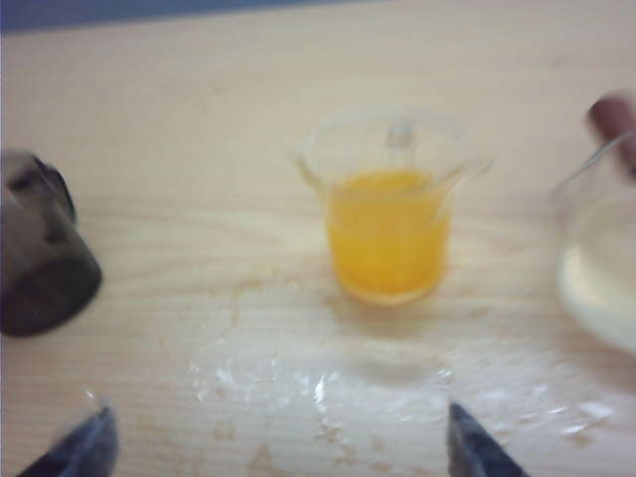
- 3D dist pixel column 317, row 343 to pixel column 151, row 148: 0.205 m
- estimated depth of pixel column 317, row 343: 0.177 m
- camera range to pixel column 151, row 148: 0.311 m
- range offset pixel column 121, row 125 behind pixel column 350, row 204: 0.172 m
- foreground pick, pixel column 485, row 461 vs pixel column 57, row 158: pixel column 485, row 461
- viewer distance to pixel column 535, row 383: 0.154 m
